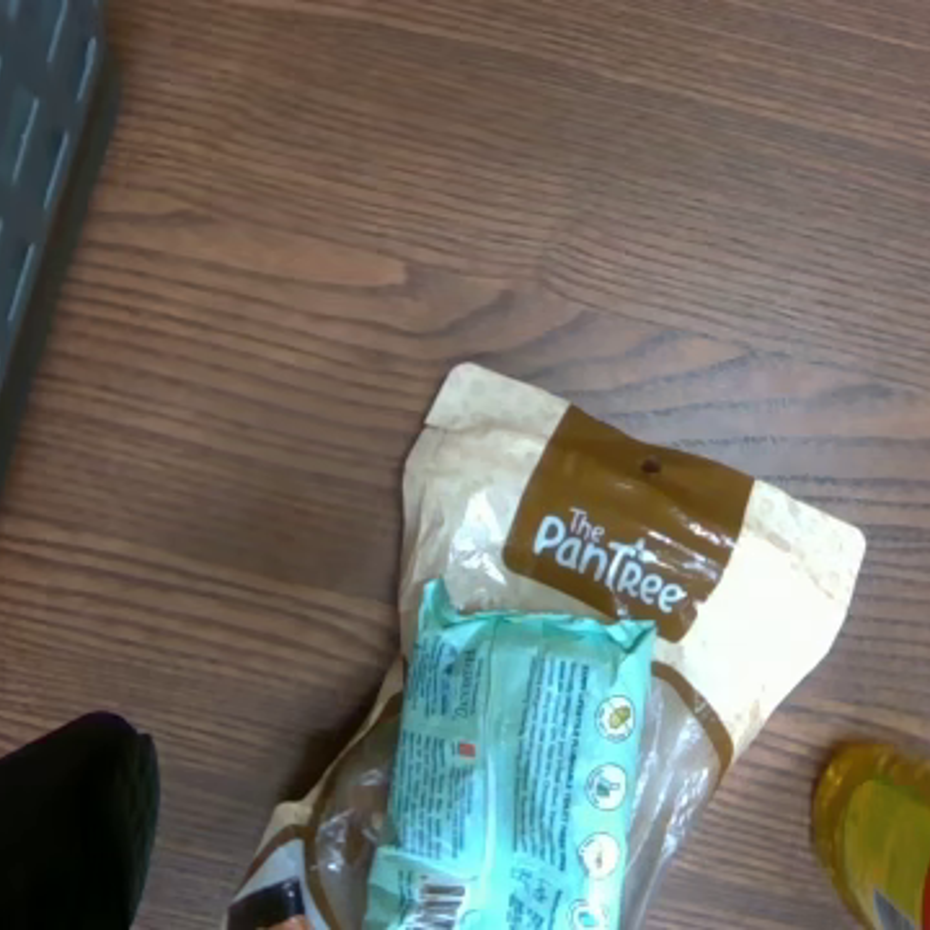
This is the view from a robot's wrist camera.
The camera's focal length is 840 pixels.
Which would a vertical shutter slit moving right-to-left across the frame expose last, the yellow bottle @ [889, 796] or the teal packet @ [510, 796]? the teal packet
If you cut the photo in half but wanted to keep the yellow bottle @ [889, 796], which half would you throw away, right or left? left
